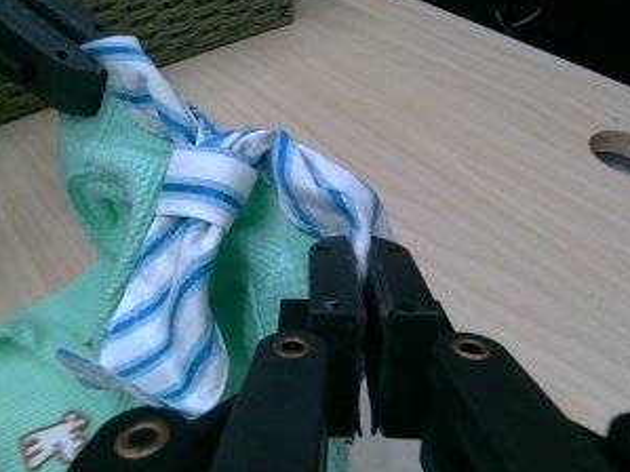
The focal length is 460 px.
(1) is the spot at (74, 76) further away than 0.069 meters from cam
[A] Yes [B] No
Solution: A
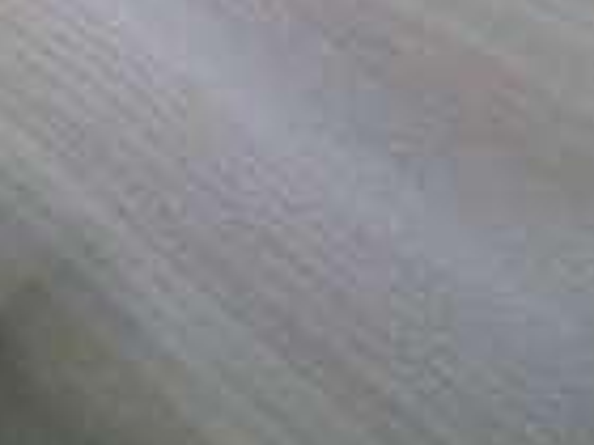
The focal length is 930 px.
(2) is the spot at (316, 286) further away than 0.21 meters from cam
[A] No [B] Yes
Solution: A
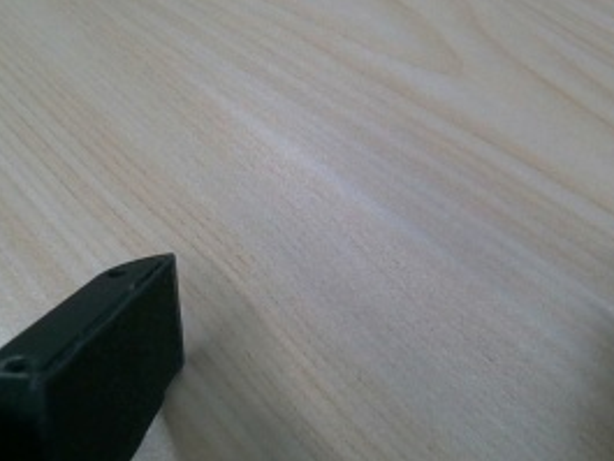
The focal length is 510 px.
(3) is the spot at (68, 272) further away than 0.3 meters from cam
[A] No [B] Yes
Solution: A
